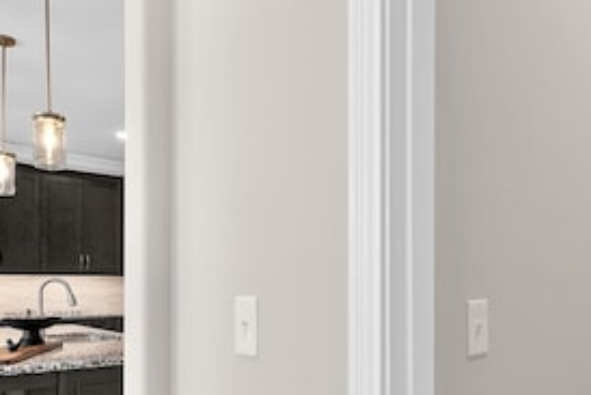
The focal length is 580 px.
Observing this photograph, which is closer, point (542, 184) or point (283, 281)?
point (283, 281)

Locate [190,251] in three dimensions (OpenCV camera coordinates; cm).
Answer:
(-26, 14, 142)

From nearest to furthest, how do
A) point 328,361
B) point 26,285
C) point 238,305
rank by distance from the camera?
point 328,361 < point 238,305 < point 26,285

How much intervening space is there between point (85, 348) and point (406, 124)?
254cm

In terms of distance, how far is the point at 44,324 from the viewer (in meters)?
2.95

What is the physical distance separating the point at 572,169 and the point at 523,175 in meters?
0.31

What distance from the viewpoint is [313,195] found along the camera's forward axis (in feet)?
3.57

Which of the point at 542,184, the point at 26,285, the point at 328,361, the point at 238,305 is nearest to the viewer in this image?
the point at 328,361

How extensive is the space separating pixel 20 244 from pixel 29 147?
1.03m

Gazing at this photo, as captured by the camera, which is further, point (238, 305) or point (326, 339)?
point (238, 305)

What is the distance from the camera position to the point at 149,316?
1.43 meters

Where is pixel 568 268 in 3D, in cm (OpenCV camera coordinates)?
(76, 21, 161)

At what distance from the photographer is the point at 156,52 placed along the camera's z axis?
1532mm

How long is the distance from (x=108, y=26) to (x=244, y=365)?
2860mm

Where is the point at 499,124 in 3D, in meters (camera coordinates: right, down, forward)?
(0.48, -0.16, 1.40)

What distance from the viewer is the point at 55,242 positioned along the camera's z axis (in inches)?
251

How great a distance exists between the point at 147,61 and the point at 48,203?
539 centimetres

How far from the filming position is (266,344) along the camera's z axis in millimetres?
1151

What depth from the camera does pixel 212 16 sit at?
56.1 inches

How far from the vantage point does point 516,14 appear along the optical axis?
1.51m

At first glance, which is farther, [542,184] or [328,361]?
[542,184]

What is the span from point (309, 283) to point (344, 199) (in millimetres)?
175

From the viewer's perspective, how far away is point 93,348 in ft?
9.69
